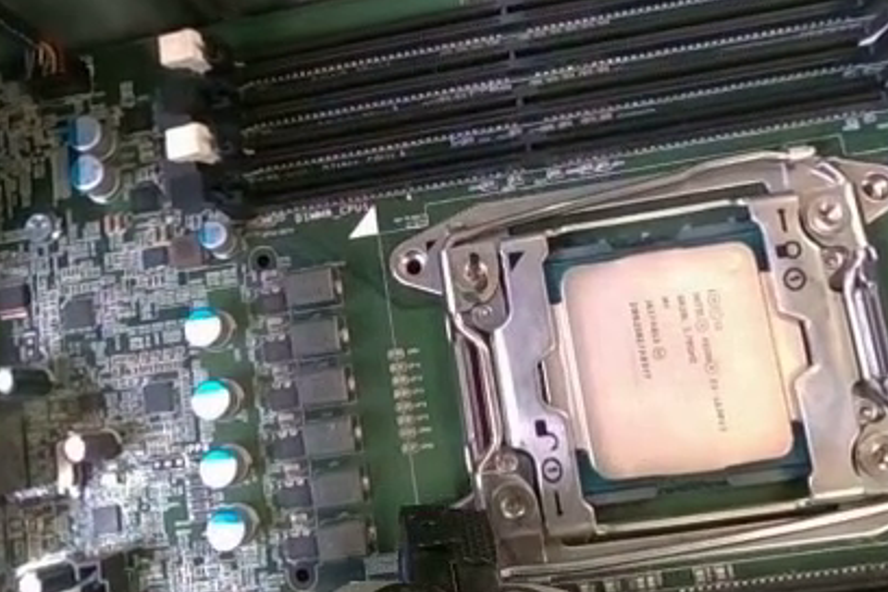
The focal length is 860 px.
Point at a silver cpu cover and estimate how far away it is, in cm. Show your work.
Pixel: (693, 353)
Opposite edges: (465, 408), (884, 330)
Size in pixels = √((884 - 465)² + (408 - 330)²) = 426 px
Real size ≈ 8.1 cm
Distance = focal length × real size / size in pixels = 860 × 8.1 / 426 = 16.4 cm
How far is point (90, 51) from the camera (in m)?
0.20
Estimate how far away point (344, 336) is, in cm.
17.8
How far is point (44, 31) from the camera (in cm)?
18.5
